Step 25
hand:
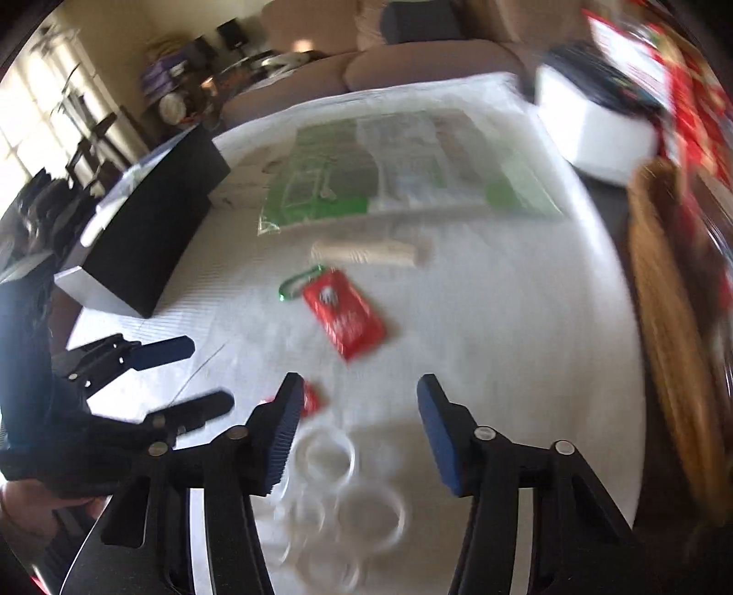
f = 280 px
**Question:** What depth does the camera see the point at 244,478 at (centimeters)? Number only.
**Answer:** 6.2

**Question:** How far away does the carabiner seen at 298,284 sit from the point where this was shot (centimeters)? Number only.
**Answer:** 24.0

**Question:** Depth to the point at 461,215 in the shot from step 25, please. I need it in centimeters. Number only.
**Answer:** 23.1

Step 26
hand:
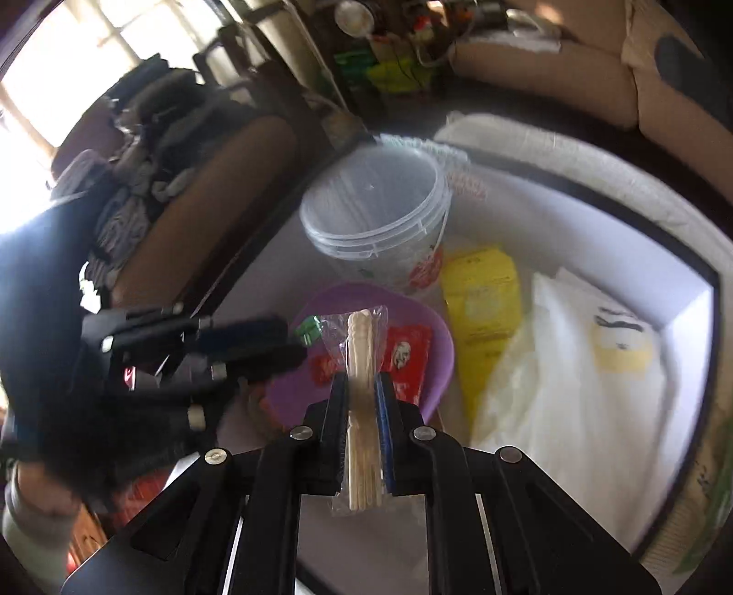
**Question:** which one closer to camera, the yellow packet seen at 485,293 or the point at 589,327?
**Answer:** point at 589,327

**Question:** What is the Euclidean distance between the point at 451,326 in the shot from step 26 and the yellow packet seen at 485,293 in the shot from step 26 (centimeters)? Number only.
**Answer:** 3.5

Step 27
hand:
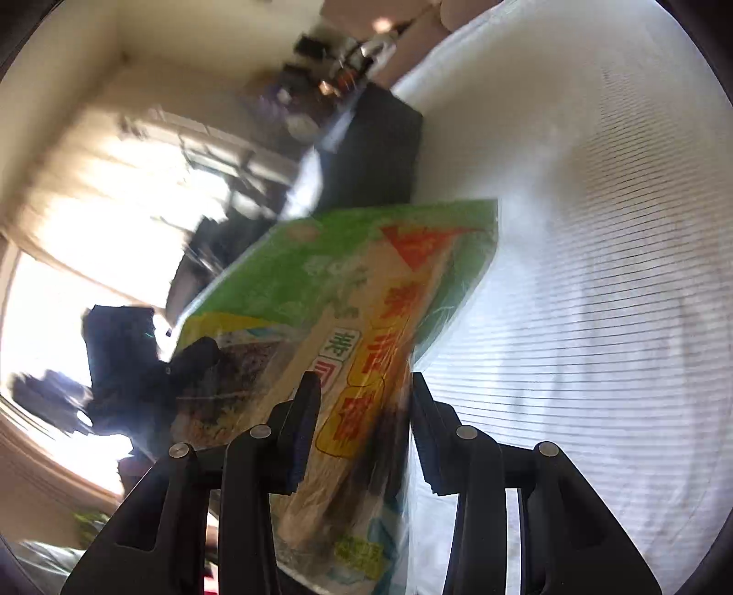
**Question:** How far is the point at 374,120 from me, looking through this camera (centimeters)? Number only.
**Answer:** 35.7

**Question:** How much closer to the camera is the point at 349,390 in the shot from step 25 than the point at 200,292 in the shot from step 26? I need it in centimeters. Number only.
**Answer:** 46.4

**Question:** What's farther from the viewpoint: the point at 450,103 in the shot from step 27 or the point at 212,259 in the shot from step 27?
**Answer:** point at 212,259 in the shot from step 27

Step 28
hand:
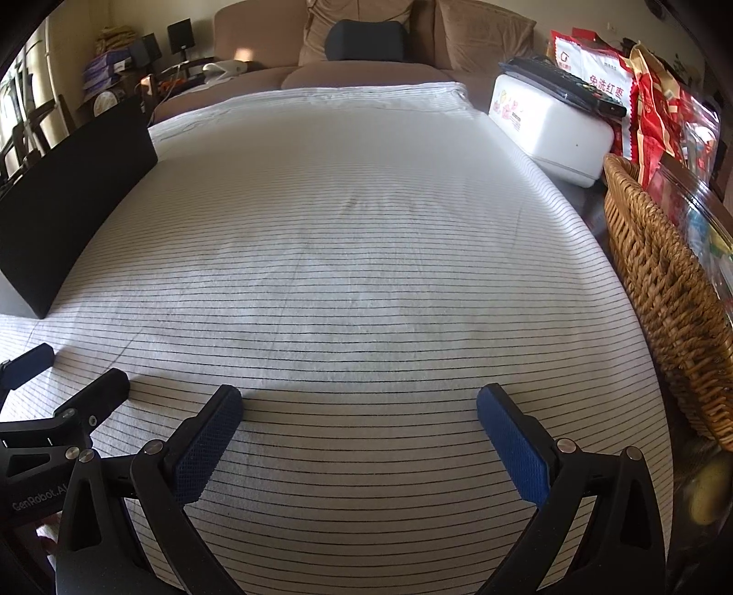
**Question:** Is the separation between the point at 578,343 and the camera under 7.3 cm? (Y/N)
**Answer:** N

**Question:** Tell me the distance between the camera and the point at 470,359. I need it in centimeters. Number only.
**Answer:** 12.3

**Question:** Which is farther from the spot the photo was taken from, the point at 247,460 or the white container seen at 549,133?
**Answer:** white container seen at 549,133

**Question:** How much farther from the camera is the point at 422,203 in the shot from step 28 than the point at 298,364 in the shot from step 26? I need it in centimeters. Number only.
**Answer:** 5.2

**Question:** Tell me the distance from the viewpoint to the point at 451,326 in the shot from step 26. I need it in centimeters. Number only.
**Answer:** 20.0

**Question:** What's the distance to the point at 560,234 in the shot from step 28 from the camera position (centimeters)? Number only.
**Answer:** 18.2

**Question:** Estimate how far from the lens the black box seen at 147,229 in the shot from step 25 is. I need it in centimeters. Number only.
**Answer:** 26.9

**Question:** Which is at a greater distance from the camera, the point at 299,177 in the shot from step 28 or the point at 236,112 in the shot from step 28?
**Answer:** point at 236,112 in the shot from step 28

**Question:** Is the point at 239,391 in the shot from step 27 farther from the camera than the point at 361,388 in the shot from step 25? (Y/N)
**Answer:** N

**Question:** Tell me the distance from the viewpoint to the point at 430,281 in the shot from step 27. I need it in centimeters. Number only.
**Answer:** 13.5

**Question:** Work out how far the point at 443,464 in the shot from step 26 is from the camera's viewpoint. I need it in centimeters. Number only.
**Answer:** 6.3

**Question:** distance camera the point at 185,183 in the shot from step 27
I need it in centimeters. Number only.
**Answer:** 141.4

